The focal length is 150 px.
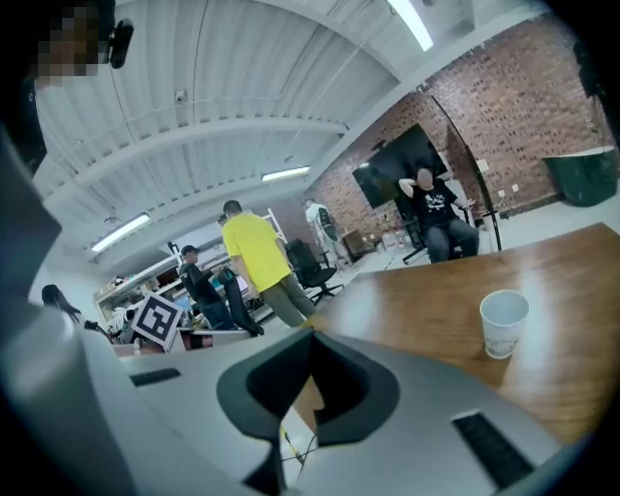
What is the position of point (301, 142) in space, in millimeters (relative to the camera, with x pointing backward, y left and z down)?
(-2867, 172, -2260)

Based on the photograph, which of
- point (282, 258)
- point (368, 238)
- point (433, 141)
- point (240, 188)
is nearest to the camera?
point (282, 258)

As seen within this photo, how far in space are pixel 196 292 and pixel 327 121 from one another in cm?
367.7

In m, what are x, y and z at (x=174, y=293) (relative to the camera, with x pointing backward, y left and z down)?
(-1.859, 2.136, 0.706)

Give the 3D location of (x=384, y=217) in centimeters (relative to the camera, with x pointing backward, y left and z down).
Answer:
(-266.0, -140.1, -57.2)

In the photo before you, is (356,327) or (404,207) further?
(404,207)

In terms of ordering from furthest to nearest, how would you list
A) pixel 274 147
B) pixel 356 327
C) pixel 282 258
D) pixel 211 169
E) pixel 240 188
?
pixel 240 188, pixel 274 147, pixel 211 169, pixel 282 258, pixel 356 327

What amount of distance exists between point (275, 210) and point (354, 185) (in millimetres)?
2403

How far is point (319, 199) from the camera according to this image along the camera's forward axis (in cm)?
438.2

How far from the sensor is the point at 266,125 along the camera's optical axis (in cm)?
176.7

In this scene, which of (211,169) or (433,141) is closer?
(433,141)

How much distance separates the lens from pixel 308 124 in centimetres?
220.3

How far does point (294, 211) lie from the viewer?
15.738 ft

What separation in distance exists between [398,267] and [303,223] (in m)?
3.318

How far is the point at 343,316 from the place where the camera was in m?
0.491

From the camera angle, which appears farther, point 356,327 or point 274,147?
point 274,147

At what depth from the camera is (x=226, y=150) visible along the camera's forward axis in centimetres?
206.2

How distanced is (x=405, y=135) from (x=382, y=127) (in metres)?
1.109

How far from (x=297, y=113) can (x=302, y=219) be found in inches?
124.62

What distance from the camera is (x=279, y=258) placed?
56.66 inches

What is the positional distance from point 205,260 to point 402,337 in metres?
3.595

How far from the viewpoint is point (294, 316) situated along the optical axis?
1.381 metres

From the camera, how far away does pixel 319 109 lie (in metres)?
2.104
